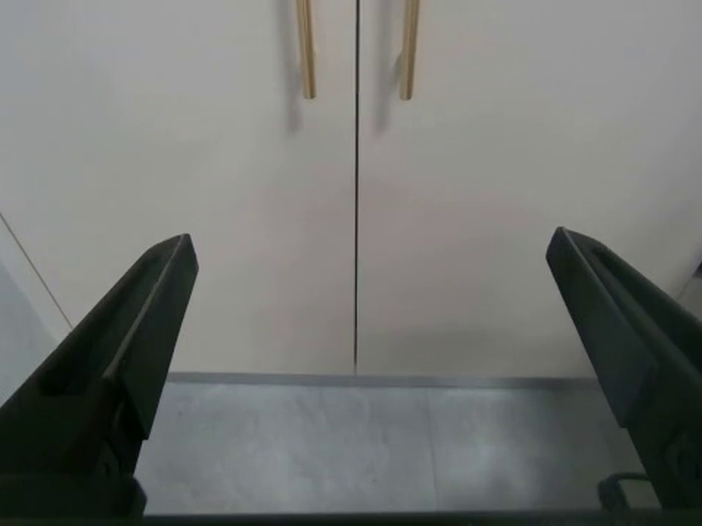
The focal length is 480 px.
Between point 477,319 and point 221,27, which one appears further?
point 477,319

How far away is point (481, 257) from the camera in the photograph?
0.509 meters

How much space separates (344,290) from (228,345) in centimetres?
18.5

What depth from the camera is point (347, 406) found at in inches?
29.28

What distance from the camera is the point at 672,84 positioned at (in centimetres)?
38.7

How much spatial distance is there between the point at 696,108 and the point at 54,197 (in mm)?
586

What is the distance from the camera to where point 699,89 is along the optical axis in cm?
39.0

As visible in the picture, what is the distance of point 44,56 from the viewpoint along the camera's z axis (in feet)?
1.207

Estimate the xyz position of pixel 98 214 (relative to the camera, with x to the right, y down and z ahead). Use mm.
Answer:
(-255, -50, 477)

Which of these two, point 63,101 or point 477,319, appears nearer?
point 63,101

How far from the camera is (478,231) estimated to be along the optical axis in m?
0.486

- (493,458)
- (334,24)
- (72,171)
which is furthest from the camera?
(493,458)

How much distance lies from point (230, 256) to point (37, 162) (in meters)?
0.197

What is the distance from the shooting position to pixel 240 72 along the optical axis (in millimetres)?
376

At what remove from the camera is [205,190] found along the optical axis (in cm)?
45.3

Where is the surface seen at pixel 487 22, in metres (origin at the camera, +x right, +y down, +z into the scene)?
(0.099, -0.176, 0.353)

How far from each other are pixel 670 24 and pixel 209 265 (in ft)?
1.499

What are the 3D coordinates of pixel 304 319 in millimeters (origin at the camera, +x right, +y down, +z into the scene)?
(-56, 67, 577)

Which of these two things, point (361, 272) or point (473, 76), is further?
point (361, 272)

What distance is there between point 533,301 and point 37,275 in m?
0.584

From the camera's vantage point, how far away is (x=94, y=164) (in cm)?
43.6

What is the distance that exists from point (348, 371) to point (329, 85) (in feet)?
1.346

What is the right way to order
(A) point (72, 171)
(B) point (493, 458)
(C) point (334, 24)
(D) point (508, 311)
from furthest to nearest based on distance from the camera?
(B) point (493, 458) > (D) point (508, 311) > (A) point (72, 171) > (C) point (334, 24)
